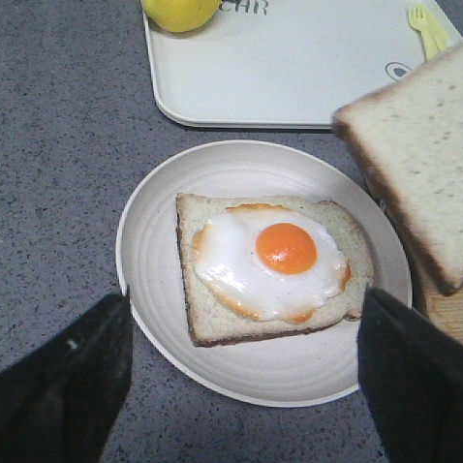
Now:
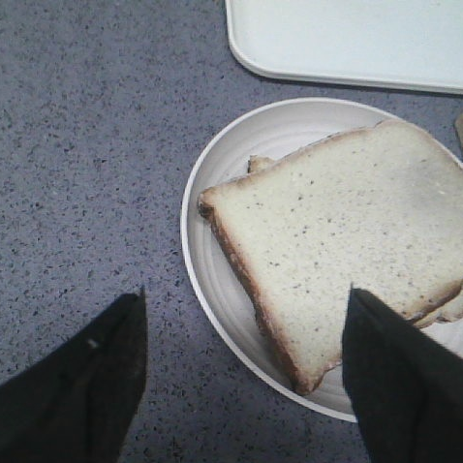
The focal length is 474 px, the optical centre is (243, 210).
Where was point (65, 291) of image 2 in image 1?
[13, 326]
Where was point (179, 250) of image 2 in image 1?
[117, 281]
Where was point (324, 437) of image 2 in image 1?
[256, 430]
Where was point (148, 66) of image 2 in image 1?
[83, 124]
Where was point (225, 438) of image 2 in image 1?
[166, 441]
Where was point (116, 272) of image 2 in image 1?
[60, 306]
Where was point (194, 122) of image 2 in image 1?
[127, 169]
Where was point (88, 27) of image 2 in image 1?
[26, 94]
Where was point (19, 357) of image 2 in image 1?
out of view
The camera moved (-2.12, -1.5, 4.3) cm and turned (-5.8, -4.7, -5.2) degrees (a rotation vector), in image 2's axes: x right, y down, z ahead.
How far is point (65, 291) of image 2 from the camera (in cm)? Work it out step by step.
Same point in image 1: (13, 326)
Lens distortion: small
With the camera's turn undone = (13, 326) rotated by (5.8, 4.7, 5.2) degrees = (56, 255)
Parallax in y = 255 - 291 = -36 px
Pixels from centre = 255 - 210 = 45 px
Depth = (focal length × move down - pixels from centre × move ahead) / parallax = (474 × (-1.5) - 45 × 4.3) / (-36) = (-711 - 193.5) / (-36) = -904.5 / (-36) = 25.1 cm
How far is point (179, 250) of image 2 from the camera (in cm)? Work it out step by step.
Same point in image 1: (117, 281)
Lens distortion: small
With the camera's turn undone = (117, 281) rotated by (5.8, 4.7, 5.2) degrees = (155, 222)
Parallax in y = 222 - 250 = -28 px
Pixels from centre = 222 - 210 = 12 px
Depth = (focal length × move down - pixels from centre × move ahead) / parallax = (474 × (-1.5) - 12 × 4.3) / (-28) = (-711 - 51.6) / (-28) = -762.6 / (-28) = 27.2 cm
